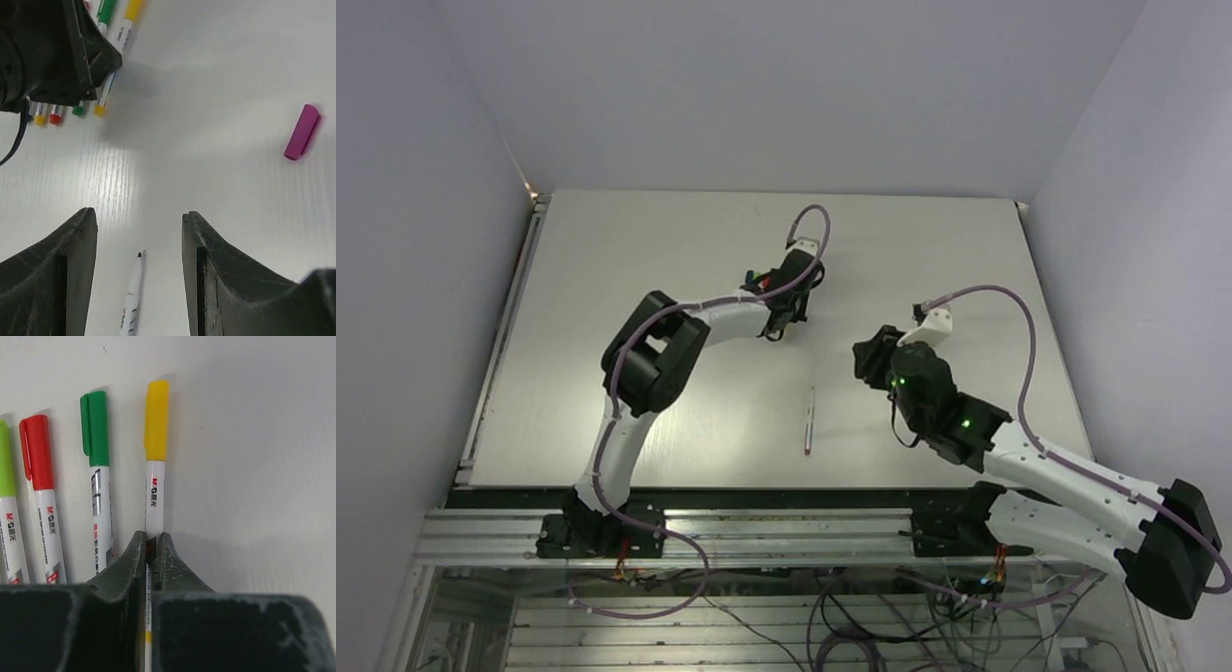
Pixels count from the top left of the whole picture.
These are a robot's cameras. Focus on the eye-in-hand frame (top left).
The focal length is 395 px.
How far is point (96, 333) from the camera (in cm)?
31.2
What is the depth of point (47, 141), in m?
0.393
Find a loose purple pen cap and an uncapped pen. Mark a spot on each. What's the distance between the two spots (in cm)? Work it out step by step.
Loose purple pen cap: at (302, 131), depth ≈ 28.8 cm
Uncapped pen: at (127, 334), depth ≈ 29.7 cm
Gap in the image plane ≈ 20.0 cm
Depth gap = 29.7 - 28.8 = 0.9 cm
Total distance = √(gap in the image plane² + depth gap²) = √(20.0² + 0.9²) = 20.0 cm
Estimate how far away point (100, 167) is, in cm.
35.8
